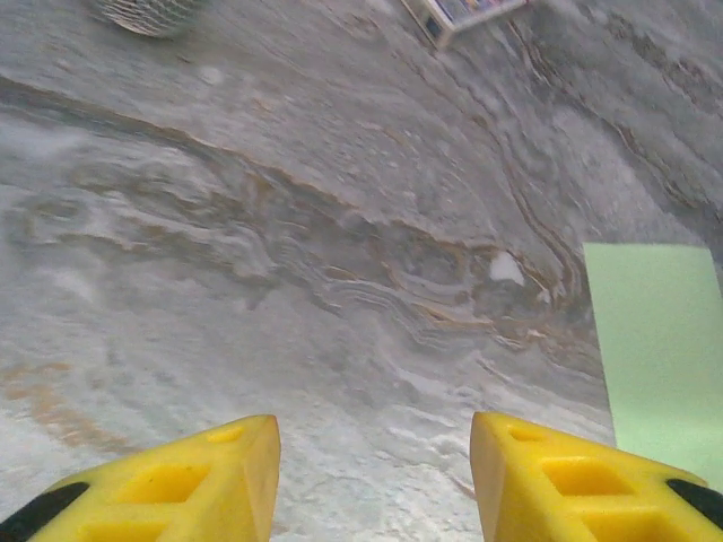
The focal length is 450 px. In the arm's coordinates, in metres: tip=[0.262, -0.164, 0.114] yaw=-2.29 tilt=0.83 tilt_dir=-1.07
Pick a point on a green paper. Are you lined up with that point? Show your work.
Green paper: at (656, 293)
Spot straight below the gripper: (287, 429)
Offset right in the picture ~ 0.223 m
Offset up in the picture ~ 0.078 m
Picture right, in the arm's axes = (cos(yaw), sin(yaw)) = (cos(-2.29), sin(-2.29)) = (-0.659, -0.752)
Picture up, in the arm's axes = (-sin(yaw), cos(yaw)) = (0.752, -0.659)
Move = offset right * picture right + offset up * picture up = 0.223 * (-0.659, -0.752) + 0.078 * (0.752, -0.659) = (-0.088, -0.219) m
New position = tip + move = (0.262, -0.164) + (-0.088, -0.219) = (0.174, -0.383) m
Distance to move = sqrt((-0.088)**2 + (-0.219)**2) = 0.236 m
Lined up (within 0.02 m)? 0.236 >= 0.02, so no
